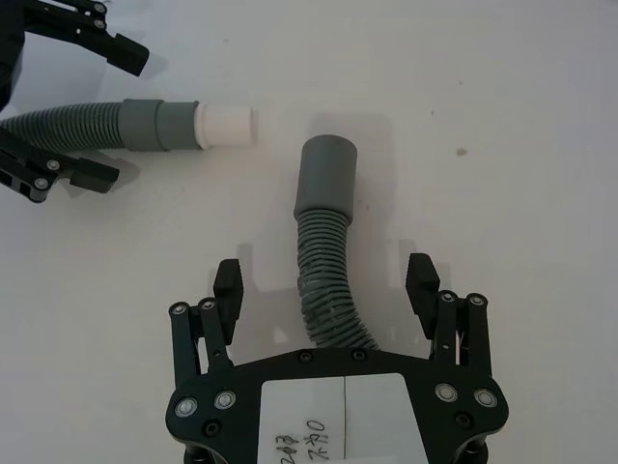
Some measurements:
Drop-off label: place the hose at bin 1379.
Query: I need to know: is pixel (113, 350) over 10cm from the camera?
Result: yes
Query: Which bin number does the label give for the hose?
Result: 1379
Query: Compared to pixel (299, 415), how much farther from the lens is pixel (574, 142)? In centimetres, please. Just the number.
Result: 7.8
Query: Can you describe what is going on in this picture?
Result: A black two-fingered gripper is open over a pale, lightly marked surface, with a ribbed hose end lying between its fingers. Another gripper reaches in from the upper left, its fingers on either side of a second hose.
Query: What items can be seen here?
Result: Two grey ribbed hoses, two black grippers, white labels with handwriting, a pale surface
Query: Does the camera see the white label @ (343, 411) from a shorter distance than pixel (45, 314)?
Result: yes
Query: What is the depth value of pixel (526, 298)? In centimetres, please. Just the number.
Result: 15.4
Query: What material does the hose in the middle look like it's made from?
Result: Flexible grey plastic
